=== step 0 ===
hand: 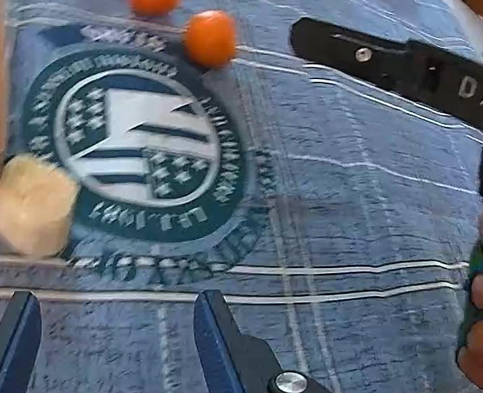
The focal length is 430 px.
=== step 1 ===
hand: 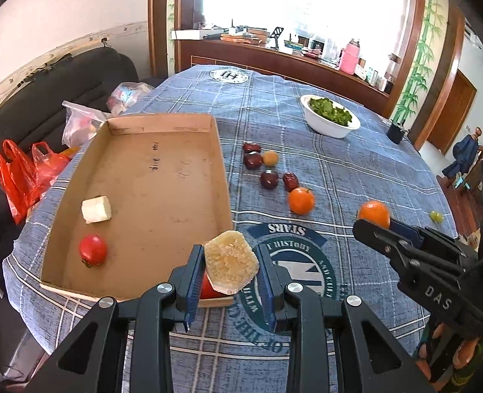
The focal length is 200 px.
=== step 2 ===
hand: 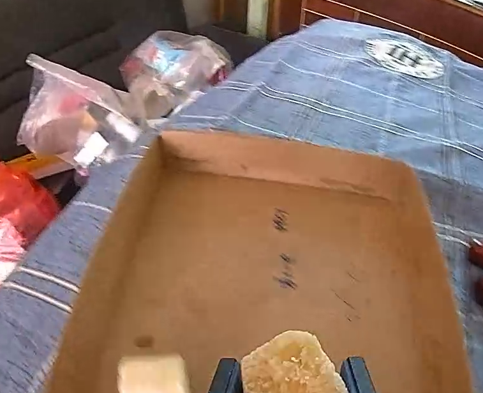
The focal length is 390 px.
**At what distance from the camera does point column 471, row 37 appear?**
Roughly 725 millimeters.

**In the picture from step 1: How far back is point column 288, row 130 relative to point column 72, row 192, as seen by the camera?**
Roughly 183 millimeters.

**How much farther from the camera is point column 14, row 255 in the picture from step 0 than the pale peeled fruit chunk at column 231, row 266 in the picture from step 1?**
45 millimeters.

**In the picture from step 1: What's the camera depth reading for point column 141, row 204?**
Roughly 228 millimeters.

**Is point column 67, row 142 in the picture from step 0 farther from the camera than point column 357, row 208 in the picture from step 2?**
No.

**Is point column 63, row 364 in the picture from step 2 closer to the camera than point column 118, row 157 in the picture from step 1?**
Yes.

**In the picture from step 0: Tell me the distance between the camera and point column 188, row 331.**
Roughly 165 millimeters.

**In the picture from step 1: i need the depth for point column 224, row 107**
Roughly 423 millimeters.

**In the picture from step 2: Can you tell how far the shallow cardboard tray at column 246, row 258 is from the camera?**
Roughly 256 millimeters.

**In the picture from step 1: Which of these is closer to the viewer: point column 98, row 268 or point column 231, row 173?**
Point column 98, row 268.

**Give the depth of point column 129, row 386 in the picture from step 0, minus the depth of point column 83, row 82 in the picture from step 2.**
-584 millimeters.

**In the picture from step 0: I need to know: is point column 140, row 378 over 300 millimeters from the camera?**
No.

